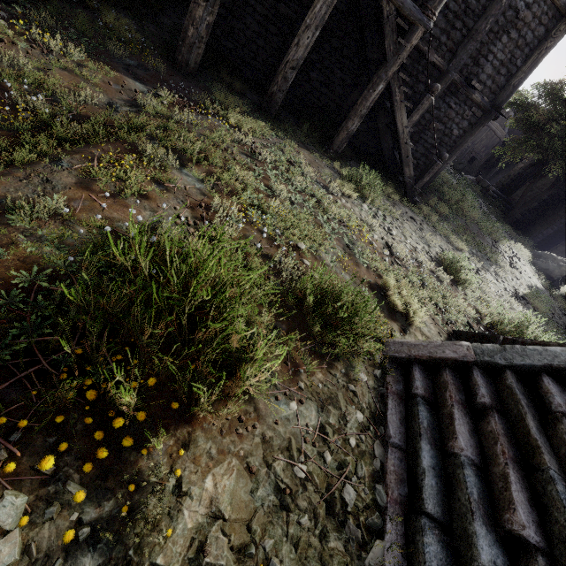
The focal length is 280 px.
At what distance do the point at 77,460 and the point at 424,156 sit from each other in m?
13.8

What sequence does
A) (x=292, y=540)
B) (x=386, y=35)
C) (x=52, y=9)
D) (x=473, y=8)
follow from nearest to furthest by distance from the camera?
(x=292, y=540), (x=52, y=9), (x=386, y=35), (x=473, y=8)

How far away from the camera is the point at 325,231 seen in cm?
530

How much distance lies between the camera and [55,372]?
1.75 meters

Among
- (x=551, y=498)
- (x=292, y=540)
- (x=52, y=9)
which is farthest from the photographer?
(x=52, y=9)

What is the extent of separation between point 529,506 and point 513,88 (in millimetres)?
13102

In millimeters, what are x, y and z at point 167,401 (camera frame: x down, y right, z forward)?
(872, -846, 2074)

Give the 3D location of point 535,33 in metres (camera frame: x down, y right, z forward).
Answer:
(-8.05, 8.13, 9.12)

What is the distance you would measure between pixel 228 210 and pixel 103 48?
5.25 m

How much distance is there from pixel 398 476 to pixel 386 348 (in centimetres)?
153

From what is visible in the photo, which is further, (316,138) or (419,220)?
(419,220)

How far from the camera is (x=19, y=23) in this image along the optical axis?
15.9ft

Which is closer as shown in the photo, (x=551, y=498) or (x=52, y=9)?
(x=551, y=498)

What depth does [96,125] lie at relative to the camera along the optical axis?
4.28 m

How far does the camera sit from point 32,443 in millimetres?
1586

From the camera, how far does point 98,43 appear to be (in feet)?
19.2

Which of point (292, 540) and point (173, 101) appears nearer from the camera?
point (292, 540)

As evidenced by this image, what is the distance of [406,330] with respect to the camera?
4.40 meters

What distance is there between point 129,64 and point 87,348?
697 centimetres

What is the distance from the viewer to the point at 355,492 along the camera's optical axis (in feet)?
7.64

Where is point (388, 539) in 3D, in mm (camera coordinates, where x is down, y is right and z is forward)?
(2009, 826, 2213)

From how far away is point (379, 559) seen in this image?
83.2 inches

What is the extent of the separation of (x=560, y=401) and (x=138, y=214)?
4756 millimetres
